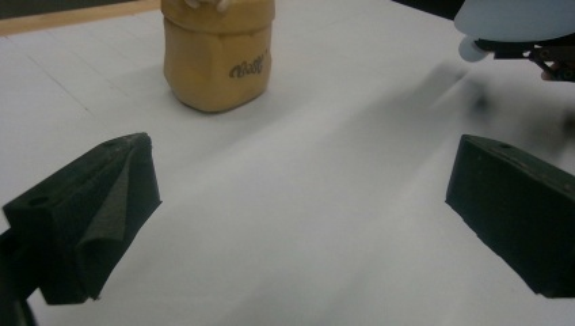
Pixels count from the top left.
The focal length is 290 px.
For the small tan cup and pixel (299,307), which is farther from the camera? The small tan cup is the more distant one.
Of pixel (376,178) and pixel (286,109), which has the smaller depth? Pixel (376,178), I think.
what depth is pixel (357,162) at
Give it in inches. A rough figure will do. 8 inches or so.
